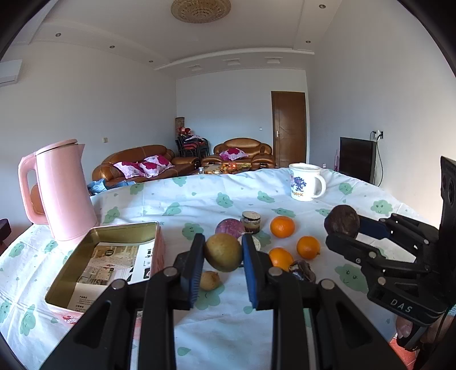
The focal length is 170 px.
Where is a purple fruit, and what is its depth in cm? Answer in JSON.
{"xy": [229, 228], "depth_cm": 27.4}
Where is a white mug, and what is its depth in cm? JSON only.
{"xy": [306, 182], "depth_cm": 44.0}
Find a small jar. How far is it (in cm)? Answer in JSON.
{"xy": [251, 221], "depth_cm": 31.9}
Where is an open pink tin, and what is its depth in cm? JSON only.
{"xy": [114, 256], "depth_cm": 25.4}
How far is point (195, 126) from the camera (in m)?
4.430
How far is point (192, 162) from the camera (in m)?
3.482
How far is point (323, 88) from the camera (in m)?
2.429
